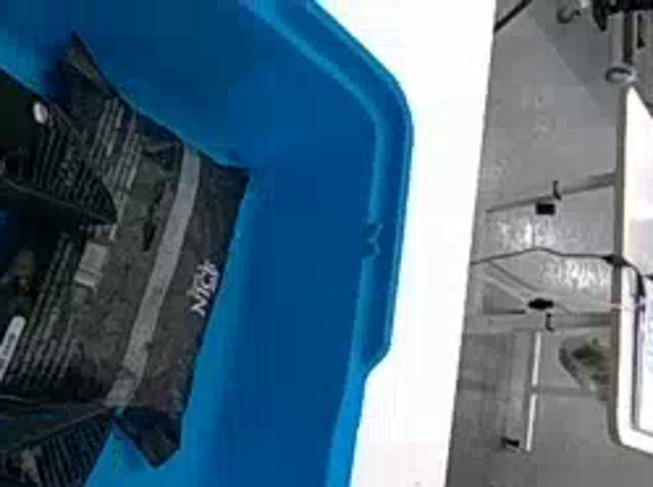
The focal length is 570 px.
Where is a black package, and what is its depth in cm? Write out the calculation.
Location: (85, 325)
Edge pixels: (12, 228), (209, 313)
Apparent size = sqrt((209 - 12)^2 + (313 - 228)^2) = 215 px
Real size: about 8.0 cm
Distance = focal length * real size / apparent size = 570 * 8.0 / 215 = 21.2 cm
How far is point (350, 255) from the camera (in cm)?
24.0
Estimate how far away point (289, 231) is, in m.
0.266
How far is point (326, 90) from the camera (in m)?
0.233
